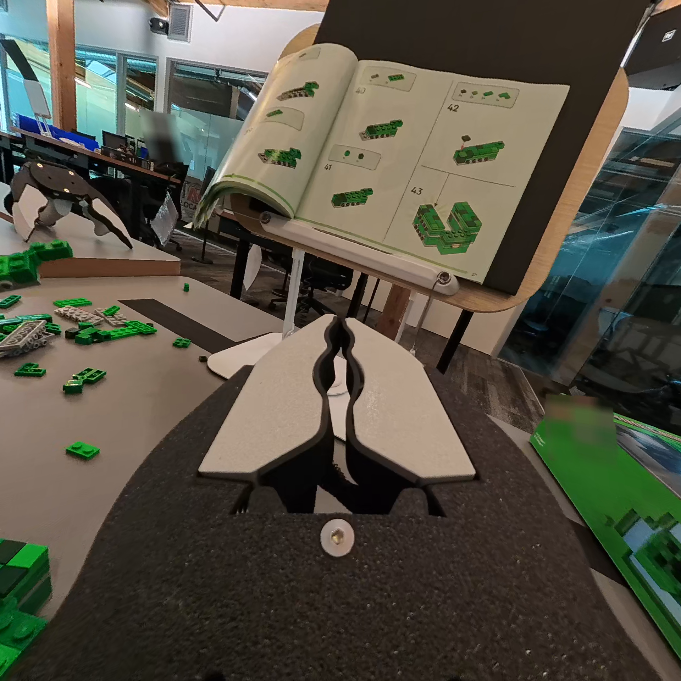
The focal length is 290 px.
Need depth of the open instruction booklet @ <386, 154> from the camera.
about 27.5 cm
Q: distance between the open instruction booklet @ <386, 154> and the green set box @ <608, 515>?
about 37.6 cm
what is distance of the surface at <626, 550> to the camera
about 22.0 cm
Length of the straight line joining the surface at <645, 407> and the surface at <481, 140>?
about 325.7 cm
